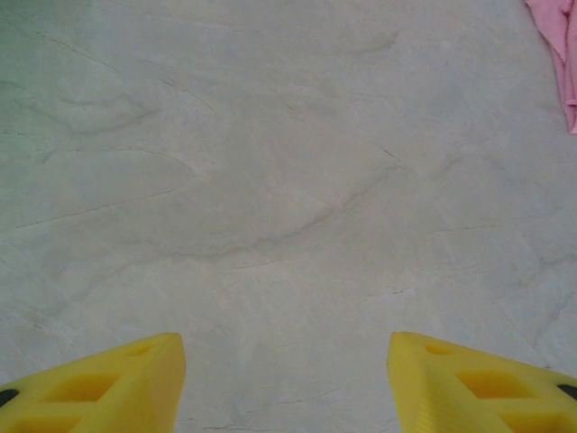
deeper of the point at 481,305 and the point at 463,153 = the point at 463,153
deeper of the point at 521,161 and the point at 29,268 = the point at 521,161
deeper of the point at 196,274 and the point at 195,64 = the point at 195,64
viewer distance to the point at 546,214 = 307 mm
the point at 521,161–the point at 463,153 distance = 60 mm
